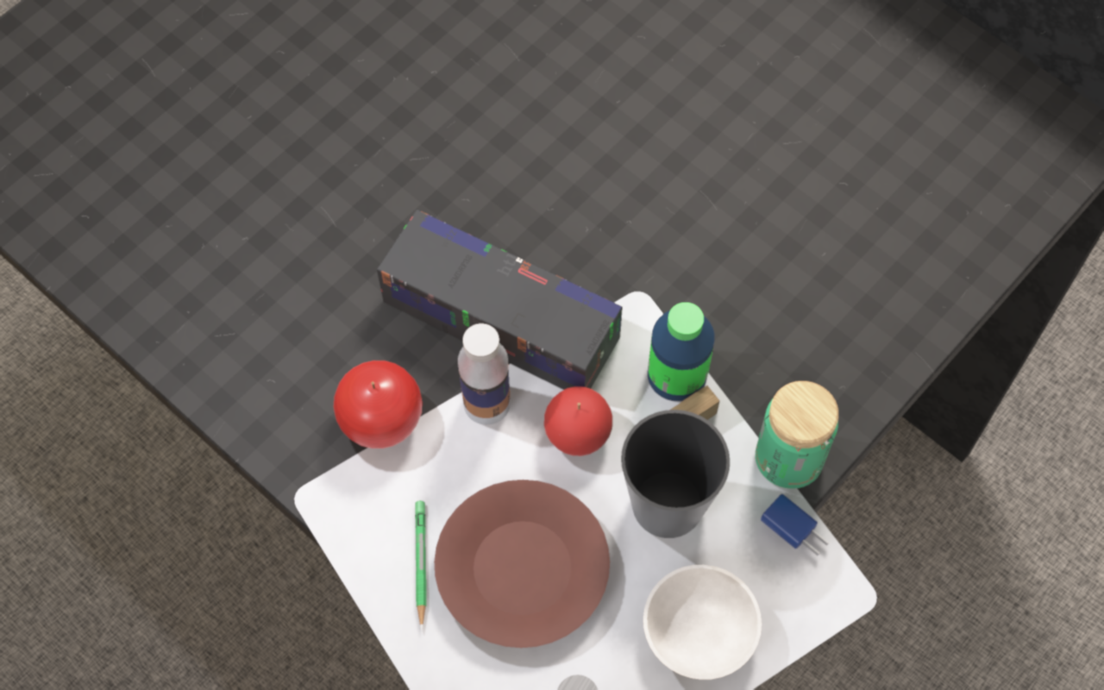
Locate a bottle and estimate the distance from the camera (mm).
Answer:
[680, 353], 1424 mm

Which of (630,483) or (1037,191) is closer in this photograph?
(630,483)

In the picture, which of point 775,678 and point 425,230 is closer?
point 425,230

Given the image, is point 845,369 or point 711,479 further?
point 845,369

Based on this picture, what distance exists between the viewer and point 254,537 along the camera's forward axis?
2340mm

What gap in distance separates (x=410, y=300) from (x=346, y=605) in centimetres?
89.7

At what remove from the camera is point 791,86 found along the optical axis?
1.652 metres

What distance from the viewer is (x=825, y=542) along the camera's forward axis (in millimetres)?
1430

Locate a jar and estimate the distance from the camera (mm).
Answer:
[797, 435], 1370 mm

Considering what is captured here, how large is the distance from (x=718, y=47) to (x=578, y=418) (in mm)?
462

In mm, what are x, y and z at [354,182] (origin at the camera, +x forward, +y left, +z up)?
(1604, 193, 158)

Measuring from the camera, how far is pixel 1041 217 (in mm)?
1585

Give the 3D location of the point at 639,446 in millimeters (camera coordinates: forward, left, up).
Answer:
(1403, -75, -86)

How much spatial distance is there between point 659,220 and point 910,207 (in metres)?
0.243

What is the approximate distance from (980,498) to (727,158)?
958 mm

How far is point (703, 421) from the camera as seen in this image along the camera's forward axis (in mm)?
1377

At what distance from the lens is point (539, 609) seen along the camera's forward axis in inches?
55.60

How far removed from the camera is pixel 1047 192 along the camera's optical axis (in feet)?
5.240

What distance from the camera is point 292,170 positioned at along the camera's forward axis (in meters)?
1.611
